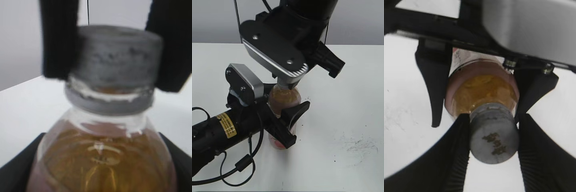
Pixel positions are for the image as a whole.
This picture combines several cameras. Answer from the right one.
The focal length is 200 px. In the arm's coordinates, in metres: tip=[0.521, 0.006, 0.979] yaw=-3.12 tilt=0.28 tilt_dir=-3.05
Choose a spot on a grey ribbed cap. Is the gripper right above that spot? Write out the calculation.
Grey ribbed cap: pixel (494, 138)
Where the gripper would land: (495, 129)
Gap right in the image ≈ -0.006 m
Gap up in the image ≈ 0.009 m, ignoring height (the point only appears below the landing spot because of the viewpoint)
Image right, in the arm's axes = (cos(yaw), sin(yaw)) = (cos(-3.12), sin(-3.12)) = (-1.000, -0.022)
Image up, in the arm's axes = (-sin(yaw), cos(yaw)) = (0.022, -1.000)
Move = gap right × image right + gap up × image up = -0.006 × (-1.000, -0.022) + 0.009 × (0.022, -1.000) = (0.006, -0.009) m
Goal = tip + move = (0.521, 0.006) + (0.006, -0.009) = (0.527, -0.003) m
Length of the move = √(0.006² + (-0.009)²) = 0.011 m
Lined up (within 0.02 m)? 0.011 < 0.02, so yes
